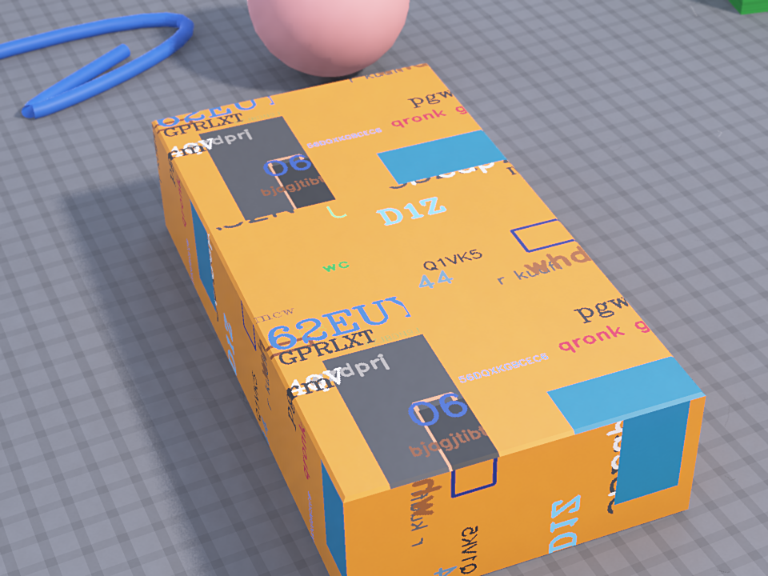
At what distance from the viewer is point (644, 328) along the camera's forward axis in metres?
0.348

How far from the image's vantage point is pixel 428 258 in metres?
0.371

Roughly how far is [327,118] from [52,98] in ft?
0.413

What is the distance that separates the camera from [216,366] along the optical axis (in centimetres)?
39.9

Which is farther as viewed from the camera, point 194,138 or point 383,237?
point 194,138

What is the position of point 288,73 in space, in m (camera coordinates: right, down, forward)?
(-0.034, -0.077, 0.524)

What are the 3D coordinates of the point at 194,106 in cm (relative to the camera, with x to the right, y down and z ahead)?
(-6.6, -6.3, 50.7)

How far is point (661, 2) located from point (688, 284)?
0.177 meters

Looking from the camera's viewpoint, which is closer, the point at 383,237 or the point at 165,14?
the point at 383,237

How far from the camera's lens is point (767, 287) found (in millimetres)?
421

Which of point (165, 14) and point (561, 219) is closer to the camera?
point (561, 219)

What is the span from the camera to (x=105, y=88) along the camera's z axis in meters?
0.514

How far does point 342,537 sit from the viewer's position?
31.5 cm

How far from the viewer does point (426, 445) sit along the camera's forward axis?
12.52 inches

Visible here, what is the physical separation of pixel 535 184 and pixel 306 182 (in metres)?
0.096

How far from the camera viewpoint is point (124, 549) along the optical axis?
0.347 meters

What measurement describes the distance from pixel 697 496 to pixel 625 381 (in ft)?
0.144

